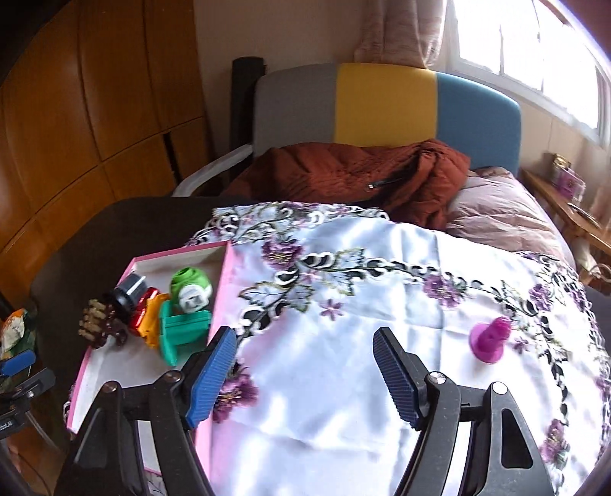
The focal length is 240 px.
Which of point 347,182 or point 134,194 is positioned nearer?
point 347,182

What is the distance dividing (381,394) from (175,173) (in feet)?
4.457

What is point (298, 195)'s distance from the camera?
0.579 m

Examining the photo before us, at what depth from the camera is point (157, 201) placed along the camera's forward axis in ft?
1.881

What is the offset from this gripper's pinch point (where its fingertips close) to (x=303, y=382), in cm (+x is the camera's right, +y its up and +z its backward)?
(-0.1, -7.1, -7.2)

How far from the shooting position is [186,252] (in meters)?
0.323

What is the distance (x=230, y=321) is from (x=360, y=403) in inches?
6.53

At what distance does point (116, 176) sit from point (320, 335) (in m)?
1.117

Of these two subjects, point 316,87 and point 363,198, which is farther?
point 316,87

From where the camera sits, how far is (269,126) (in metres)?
0.859

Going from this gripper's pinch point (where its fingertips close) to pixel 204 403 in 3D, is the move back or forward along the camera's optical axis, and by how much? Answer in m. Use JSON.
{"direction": "back", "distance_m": 0.060}

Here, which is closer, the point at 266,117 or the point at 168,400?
the point at 168,400

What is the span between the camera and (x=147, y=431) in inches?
6.00

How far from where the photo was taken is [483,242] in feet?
1.322

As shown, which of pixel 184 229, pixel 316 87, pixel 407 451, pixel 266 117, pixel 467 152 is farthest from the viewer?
pixel 266 117

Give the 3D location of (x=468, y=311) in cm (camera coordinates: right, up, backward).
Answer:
(21.1, -5.6, -24.3)

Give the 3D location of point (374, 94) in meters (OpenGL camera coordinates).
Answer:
(0.254, 0.623, -0.649)

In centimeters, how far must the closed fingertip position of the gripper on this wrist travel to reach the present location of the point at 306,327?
11.7

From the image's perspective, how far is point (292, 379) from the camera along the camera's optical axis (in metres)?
0.203

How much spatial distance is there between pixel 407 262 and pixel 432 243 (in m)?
0.072

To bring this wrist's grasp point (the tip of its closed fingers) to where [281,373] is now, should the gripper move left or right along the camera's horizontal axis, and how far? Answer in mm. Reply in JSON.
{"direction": "left", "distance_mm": 22}

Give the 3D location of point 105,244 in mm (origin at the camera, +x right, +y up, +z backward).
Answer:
(-504, 58, -439)

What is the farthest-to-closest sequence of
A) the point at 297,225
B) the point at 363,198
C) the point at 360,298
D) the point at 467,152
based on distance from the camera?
the point at 467,152, the point at 363,198, the point at 297,225, the point at 360,298

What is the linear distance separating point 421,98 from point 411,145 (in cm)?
23.1

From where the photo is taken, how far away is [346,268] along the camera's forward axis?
0.309m

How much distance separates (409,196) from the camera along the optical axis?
53.3 cm

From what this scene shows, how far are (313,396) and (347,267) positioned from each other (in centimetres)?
17.4
